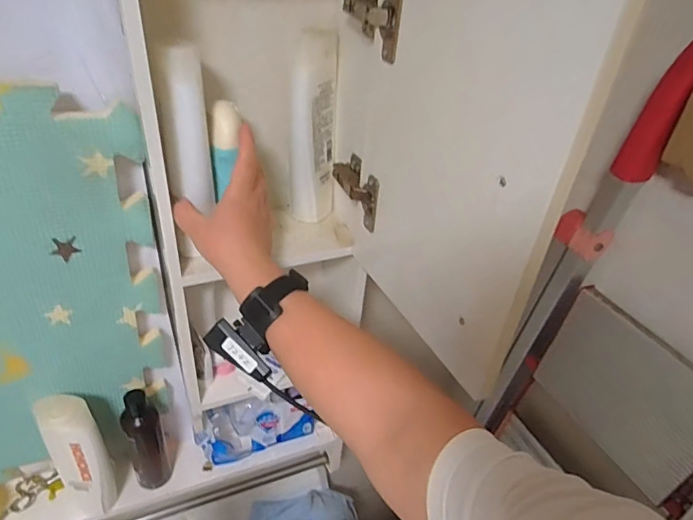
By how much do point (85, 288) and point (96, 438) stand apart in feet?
0.700

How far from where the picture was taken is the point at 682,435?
0.587m

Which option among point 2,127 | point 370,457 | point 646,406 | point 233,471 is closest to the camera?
point 370,457

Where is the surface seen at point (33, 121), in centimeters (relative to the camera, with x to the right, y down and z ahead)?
(-28.5, -12.5, 42.6)

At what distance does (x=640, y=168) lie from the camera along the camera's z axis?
1.933ft

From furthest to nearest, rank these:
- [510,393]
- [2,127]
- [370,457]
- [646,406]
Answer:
[510,393]
[646,406]
[2,127]
[370,457]

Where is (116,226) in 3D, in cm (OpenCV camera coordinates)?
(-25.4, -3.7, 51.6)

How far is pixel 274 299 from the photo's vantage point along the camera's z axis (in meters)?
0.426

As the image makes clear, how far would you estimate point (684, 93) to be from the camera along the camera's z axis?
1.745ft

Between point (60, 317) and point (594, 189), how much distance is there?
2.321 ft

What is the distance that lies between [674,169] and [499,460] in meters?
0.440

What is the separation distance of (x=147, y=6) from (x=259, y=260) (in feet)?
0.854

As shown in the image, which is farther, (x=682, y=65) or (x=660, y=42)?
(x=660, y=42)

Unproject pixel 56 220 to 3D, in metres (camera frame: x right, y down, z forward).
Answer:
(-0.304, -0.040, 0.487)

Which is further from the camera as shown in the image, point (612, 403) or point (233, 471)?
point (233, 471)

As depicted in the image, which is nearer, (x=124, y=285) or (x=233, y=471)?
(x=124, y=285)

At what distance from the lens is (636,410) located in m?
0.640

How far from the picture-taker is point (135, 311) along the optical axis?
597 mm

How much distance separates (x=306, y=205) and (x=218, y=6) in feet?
0.765

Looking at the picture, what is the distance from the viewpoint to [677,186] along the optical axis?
23.16 inches

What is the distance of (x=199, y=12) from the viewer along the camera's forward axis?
487mm

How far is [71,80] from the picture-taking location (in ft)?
1.500

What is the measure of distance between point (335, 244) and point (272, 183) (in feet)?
0.402
